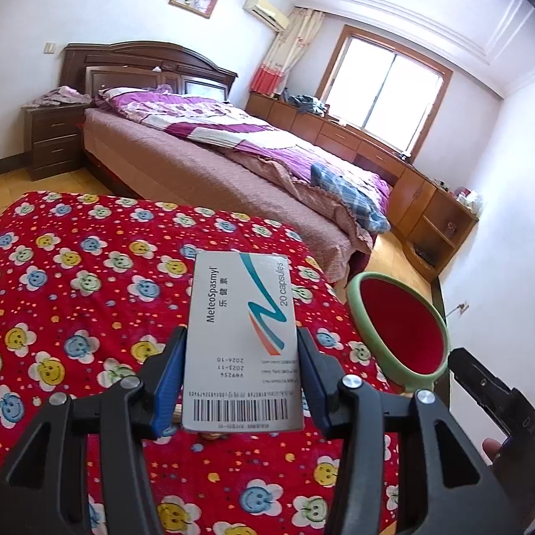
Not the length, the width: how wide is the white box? 4.8 cm
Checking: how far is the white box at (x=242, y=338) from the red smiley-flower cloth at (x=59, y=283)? 26.1 cm
